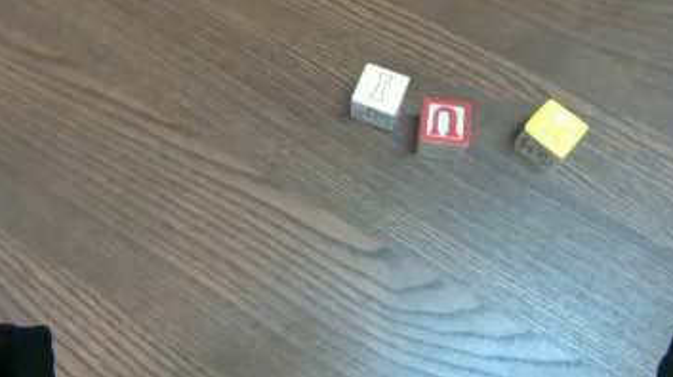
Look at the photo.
1. Nudge the yellow block near (553, 126) a little leftward in the picture: are the red-marked cube near (443, 139) and the yellow block near (553, 126) then further apart or closer together?
A: further apart
B: closer together
B: closer together
2. After the yellow block near (553, 126) and the cream-white cube near (376, 105) trade places, the yellow block near (553, 126) ends up on which side of where it started in the image, left or right?
A: left
B: right
A: left
3. A hand reaching in from which edge of the photo is less likely to knock the red-marked cube near (443, 139), right or left?
A: left
B: right
A: left
